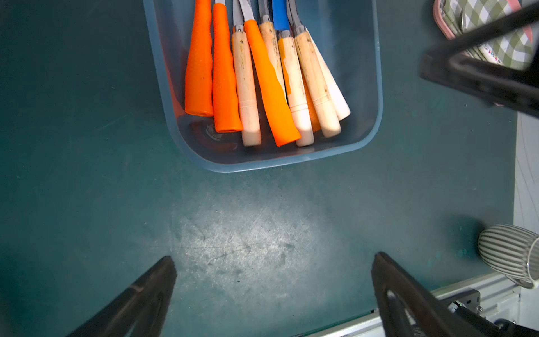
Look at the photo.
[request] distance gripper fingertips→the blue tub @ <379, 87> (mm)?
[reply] about 241 millimetres
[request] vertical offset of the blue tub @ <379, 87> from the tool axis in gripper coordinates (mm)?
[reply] 62 millimetres up
